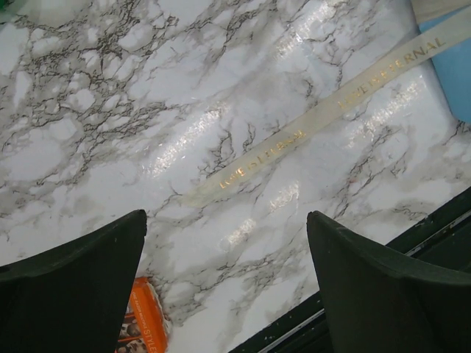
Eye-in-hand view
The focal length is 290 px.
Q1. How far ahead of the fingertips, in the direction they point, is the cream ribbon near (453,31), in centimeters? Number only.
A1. 22

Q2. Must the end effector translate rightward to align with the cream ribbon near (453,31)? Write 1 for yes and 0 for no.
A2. 1

